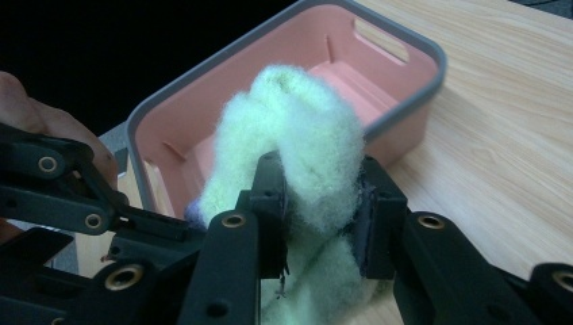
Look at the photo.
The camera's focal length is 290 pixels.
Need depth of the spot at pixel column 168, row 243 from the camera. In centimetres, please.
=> That's 9.2 centimetres.
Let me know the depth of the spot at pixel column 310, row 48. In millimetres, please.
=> Approximately 364 millimetres.
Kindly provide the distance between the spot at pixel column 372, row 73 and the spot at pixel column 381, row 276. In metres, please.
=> Somewhere around 0.295 metres.
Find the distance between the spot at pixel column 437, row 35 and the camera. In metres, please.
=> Looks like 0.358 metres.
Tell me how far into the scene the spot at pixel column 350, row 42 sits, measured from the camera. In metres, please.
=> 0.333 metres or so.
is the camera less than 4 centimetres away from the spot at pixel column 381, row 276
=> No
